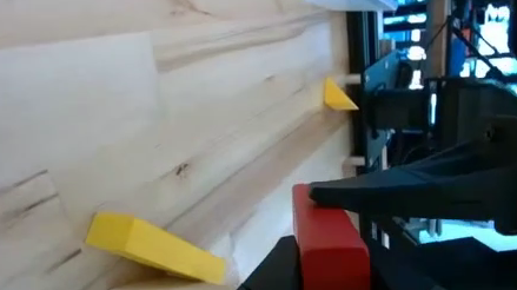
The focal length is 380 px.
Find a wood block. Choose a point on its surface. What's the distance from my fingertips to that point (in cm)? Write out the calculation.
Where the fingertips would meet: at (324, 257), depth ≈ 11.0 cm
Wood block: at (121, 234), depth ≈ 15.7 cm
Ahead = object depth - fingertip depth = 15.7 - 11.0 = 4.7 cm
Right of the fingertips ≈ -7.9 cm
Down from the fingertips ≈ -0.1 cm
Total distance = √(ahead² + right² + down²) = √(4.7² + (-7.9)² + (-0.1)²) = 9.2 cm
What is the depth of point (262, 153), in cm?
29.4
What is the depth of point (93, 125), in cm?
16.3
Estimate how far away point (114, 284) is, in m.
0.18
